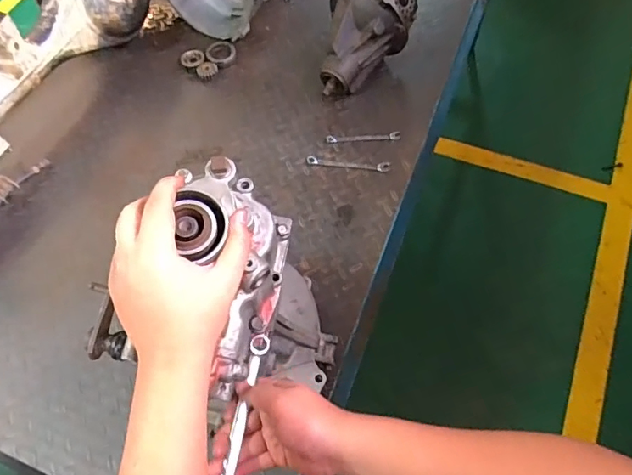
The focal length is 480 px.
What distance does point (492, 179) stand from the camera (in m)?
1.98

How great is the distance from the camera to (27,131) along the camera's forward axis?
1.13 metres

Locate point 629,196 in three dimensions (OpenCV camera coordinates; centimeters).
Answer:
(128.9, -16.6, 199.8)

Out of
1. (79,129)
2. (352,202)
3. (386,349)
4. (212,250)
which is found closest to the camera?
(212,250)

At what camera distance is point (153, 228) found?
347 millimetres

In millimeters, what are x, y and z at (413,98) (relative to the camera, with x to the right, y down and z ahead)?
(229, -325, 1143)

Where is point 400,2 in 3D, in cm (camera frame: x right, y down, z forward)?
(18.5, -51.1, 106.5)

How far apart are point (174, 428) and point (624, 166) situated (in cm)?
232.4

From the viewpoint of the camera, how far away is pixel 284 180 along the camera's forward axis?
3.405 feet

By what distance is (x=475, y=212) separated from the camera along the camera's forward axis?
2032mm

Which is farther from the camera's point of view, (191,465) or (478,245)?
(478,245)

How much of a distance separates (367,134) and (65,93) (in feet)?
2.46

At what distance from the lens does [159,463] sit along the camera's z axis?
315 mm

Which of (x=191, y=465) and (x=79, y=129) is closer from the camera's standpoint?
(x=191, y=465)

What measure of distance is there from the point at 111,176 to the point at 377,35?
66.6 cm

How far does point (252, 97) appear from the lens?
1180mm

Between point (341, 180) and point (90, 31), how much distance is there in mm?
683

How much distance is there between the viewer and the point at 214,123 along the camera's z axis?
3.750 feet

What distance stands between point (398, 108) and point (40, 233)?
32.91 inches

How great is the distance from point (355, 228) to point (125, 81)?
2.400 feet

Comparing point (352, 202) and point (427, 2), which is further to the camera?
point (427, 2)

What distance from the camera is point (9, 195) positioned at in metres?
1.03

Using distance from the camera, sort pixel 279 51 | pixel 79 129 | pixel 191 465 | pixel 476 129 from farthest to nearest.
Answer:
1. pixel 476 129
2. pixel 279 51
3. pixel 79 129
4. pixel 191 465
